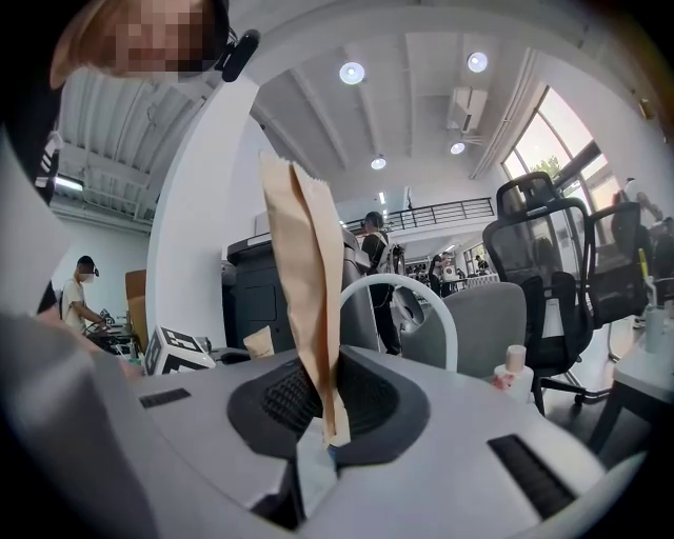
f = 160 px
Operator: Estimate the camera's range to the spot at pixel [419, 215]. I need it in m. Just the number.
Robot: 5.32
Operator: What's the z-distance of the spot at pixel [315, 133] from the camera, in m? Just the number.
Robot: 4.22
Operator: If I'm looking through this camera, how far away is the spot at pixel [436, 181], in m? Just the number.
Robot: 4.87
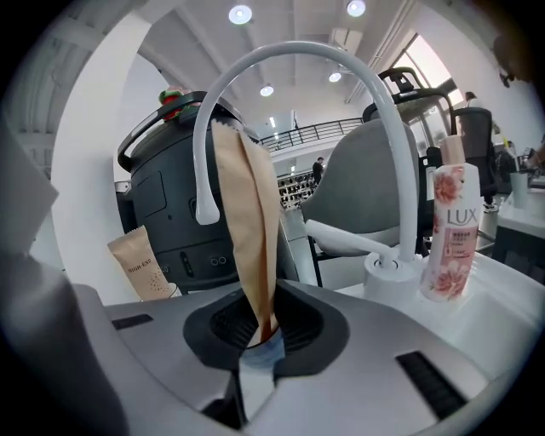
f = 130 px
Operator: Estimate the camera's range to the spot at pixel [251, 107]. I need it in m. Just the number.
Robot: 4.60
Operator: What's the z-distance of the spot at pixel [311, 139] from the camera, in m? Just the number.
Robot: 5.03
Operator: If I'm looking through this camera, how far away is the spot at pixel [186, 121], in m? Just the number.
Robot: 0.30
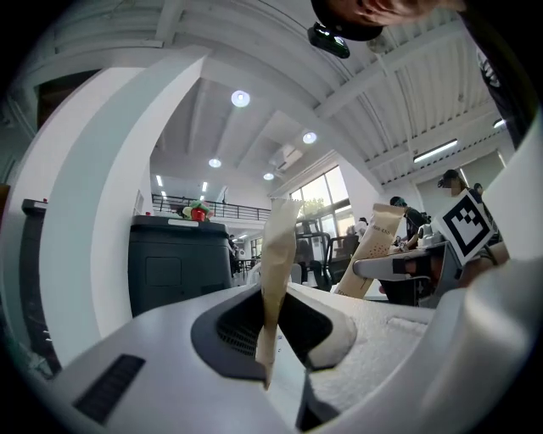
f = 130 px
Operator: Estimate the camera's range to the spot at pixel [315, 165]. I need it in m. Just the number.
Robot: 5.35
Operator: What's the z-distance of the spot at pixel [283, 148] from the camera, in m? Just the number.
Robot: 5.26
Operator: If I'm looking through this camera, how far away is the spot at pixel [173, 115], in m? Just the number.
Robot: 3.29
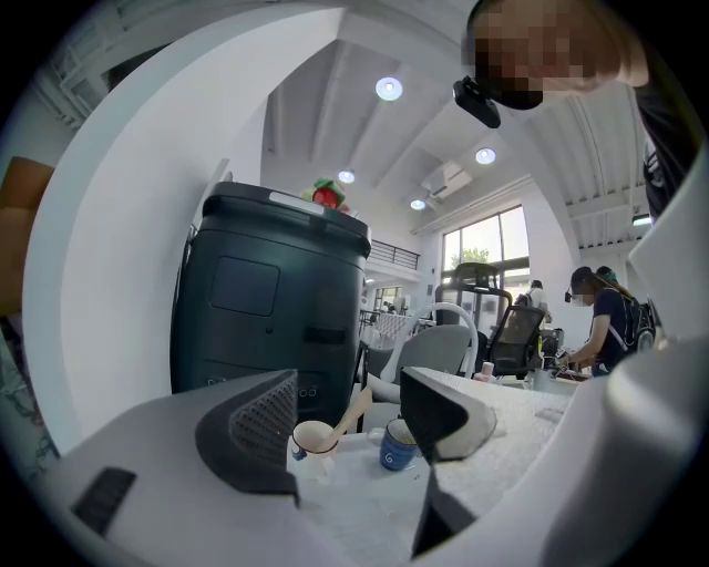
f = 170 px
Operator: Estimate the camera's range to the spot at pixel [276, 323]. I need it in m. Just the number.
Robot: 0.37
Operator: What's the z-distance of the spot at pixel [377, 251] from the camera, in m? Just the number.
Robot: 6.41
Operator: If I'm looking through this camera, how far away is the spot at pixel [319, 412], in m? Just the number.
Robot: 0.40
